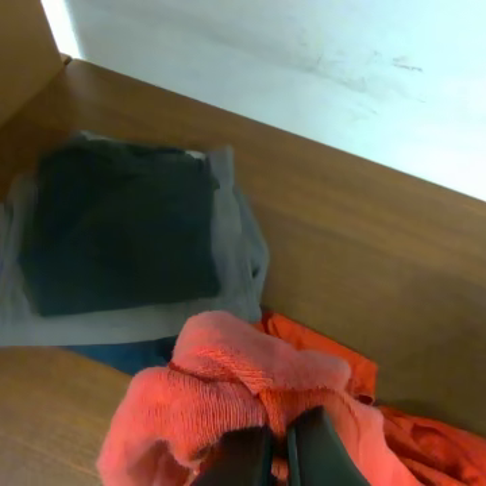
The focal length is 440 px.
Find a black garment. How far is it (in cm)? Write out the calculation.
Position in the image: (116, 245)
Endpoints: (29, 228), (209, 221)
Size in pixels = sqrt((209 - 29)^2 + (228 - 221)^2) = 180 px
Actual size ≈ 17.9 cm
Depth = focal length * actual size / size in pixels = 440 * 17.9 / 180 = 43.8 cm
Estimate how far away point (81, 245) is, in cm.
42.8
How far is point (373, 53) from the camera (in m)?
0.541
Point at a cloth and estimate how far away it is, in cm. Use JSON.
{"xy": [239, 382], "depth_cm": 8.8}
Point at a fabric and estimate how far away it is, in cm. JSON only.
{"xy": [450, 458], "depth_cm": 42.9}
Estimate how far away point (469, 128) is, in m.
0.575
